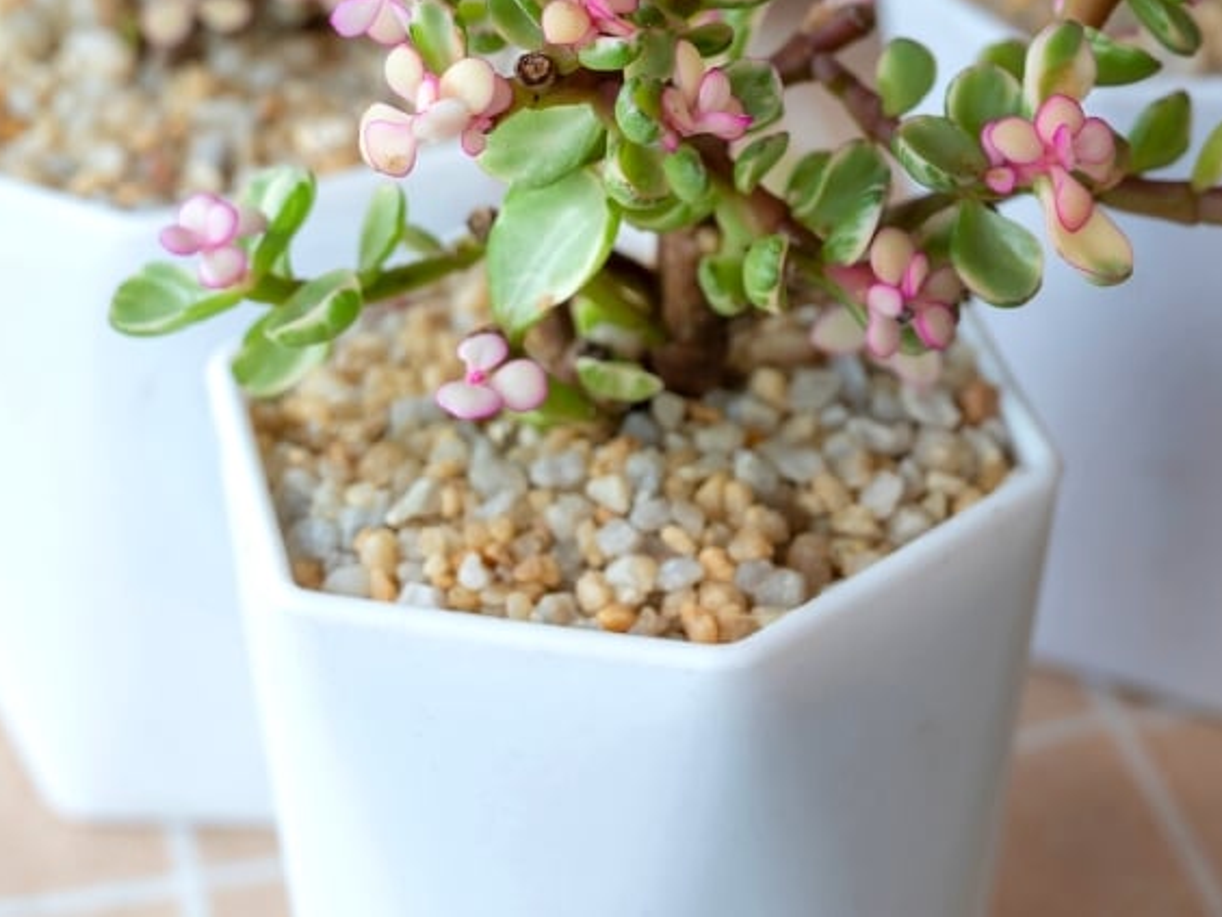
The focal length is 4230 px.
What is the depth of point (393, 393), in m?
0.45
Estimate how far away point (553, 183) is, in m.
0.40
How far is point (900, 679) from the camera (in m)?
0.42
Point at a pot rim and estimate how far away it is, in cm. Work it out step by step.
Location: (609, 642)
Endpoints: (237, 564), (1047, 501)
Apparent span = sqrt((1047 - 237)**2 + (564 - 501)**2) = 812 px
Actual span ~ 8.0 cm
Depth = focal length * actual span / apparent span = 4230 * 8.0 / 812 = 41.7 cm
